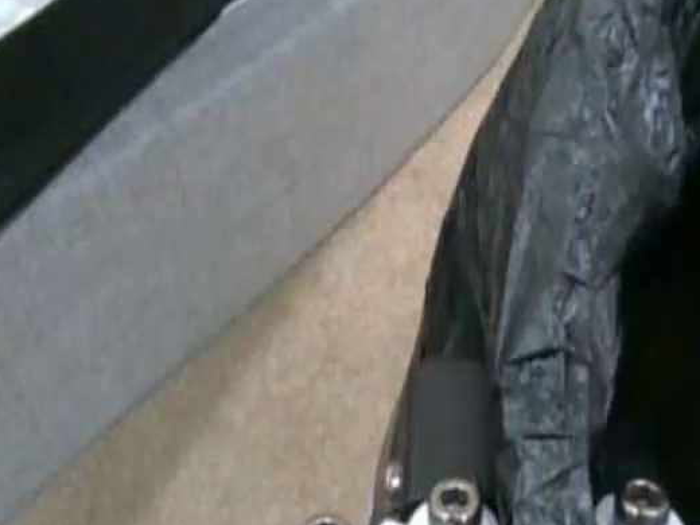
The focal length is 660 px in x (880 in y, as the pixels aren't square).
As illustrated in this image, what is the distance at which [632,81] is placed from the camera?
11.2cm

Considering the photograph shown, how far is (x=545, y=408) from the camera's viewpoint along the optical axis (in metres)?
0.093

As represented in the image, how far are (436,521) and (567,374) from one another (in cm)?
2.6

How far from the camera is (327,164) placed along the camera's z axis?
57.0 centimetres

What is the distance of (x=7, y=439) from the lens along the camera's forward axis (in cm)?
45.2

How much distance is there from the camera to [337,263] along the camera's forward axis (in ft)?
2.000

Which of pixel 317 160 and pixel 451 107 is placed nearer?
pixel 317 160

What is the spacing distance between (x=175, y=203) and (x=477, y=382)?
388mm

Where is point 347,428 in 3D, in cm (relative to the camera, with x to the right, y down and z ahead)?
(0.0, 10.0, 52.4)

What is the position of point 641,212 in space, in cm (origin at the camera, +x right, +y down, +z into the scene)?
(5.0, -0.7, 10.8)

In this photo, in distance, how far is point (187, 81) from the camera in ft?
1.457

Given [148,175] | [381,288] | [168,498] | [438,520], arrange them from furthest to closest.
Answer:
[381,288] → [168,498] → [148,175] → [438,520]

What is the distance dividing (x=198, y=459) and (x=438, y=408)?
17.36 inches

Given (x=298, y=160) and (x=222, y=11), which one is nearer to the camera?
(x=222, y=11)

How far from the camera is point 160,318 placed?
507 mm

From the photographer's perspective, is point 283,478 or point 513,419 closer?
point 513,419

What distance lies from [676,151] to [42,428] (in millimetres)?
455

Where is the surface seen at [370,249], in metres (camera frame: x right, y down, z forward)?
(0.021, -0.008, 0.618)

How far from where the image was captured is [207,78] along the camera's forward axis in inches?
17.71

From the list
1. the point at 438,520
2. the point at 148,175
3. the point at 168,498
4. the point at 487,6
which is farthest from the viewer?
the point at 487,6

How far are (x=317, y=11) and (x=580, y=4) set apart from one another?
39.5cm

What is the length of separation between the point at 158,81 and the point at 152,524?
233 mm

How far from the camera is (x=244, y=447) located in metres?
0.518
